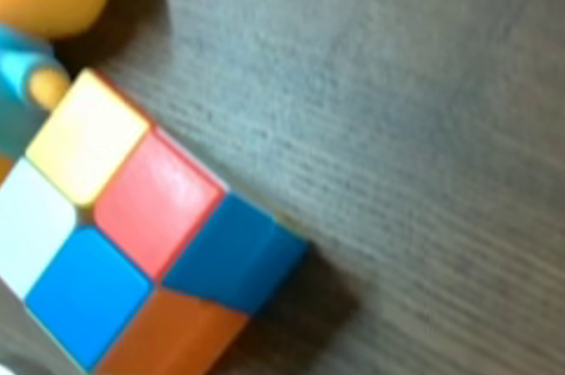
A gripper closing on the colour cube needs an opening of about 65 millimeters.
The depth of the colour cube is 157 millimeters.
